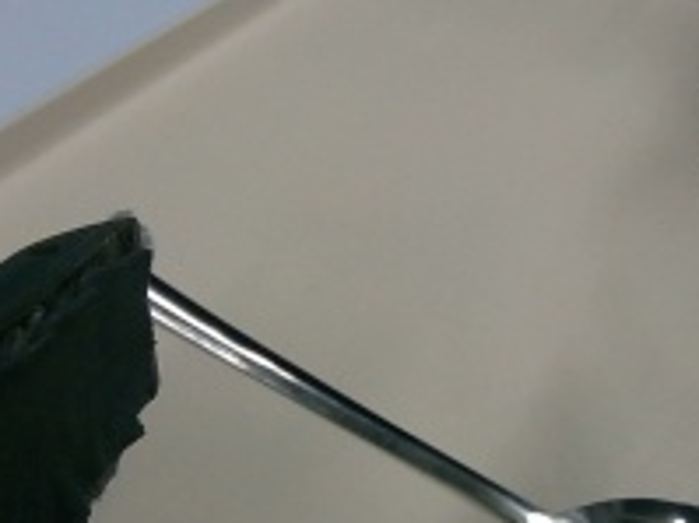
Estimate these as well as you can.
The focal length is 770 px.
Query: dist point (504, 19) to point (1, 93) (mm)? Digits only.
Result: 180
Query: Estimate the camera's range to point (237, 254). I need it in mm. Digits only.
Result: 213
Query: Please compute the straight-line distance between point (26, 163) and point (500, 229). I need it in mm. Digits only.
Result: 136
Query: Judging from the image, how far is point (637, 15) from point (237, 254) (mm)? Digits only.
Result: 205
